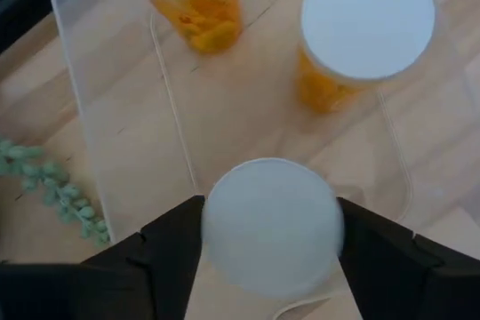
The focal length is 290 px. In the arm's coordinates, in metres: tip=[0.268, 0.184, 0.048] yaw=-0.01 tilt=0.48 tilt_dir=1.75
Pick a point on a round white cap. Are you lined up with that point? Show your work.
Round white cap: pixel (272, 217)
Spot straight below the gripper: (272, 212)
Offset right in the picture ≈ 0.001 m
Offset up in the picture ≈ 0.000 m
Picture right, in the arm's axes = (cos(yaw), sin(yaw)) = (cos(-0.01), sin(-0.01)) = (1.000, -0.010)
Picture up, in the arm's axes = (-sin(yaw), cos(yaw)) = (0.010, 1.000)
Move = offset right × picture right + offset up × picture up = 0.001 × (1.000, -0.010) + 0.000 × (0.010, 1.000) = (0.001, 0.000) m
Goal = tip + move = (0.268, 0.184) + (0.001, 0.000) = (0.269, 0.184) m
Distance to move = √(0.001² + 0.000²) = 0.001 m
Lined up (within 0.02 m)? 0.001 < 0.02, so yes
